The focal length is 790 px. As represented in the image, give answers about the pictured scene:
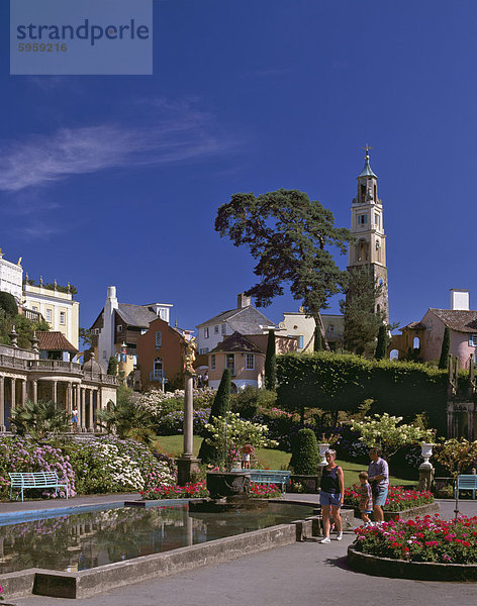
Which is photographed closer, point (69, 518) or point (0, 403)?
point (69, 518)

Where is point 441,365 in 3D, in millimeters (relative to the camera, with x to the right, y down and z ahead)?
(16690, 5119, 65188)

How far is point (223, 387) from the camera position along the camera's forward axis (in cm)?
4397

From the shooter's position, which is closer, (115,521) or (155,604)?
(155,604)

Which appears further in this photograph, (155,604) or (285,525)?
(285,525)

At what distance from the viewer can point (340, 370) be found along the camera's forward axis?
5441 centimetres

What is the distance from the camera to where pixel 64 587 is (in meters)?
10.1

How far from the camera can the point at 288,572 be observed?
12.4 metres

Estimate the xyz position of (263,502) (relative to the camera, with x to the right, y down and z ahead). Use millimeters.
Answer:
(694, 5596, 22188)

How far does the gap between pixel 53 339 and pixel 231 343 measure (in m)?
16.0

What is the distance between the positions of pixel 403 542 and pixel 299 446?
1894 centimetres

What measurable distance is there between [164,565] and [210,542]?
4.89 ft

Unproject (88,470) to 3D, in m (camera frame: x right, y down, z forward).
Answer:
(-5.16, 5.75, 27.19)

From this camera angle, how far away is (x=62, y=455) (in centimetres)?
2666

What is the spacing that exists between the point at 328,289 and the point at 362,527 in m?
51.7

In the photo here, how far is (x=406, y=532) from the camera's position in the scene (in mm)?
12742

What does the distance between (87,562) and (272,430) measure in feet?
130

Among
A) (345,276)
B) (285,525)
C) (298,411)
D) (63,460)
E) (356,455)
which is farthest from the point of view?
(345,276)

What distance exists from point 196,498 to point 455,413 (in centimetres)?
2458

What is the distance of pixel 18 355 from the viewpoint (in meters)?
56.7

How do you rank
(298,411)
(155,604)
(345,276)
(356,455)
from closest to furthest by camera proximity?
(155,604)
(356,455)
(298,411)
(345,276)

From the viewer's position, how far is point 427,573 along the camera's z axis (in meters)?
11.7

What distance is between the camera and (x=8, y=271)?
77.6 m
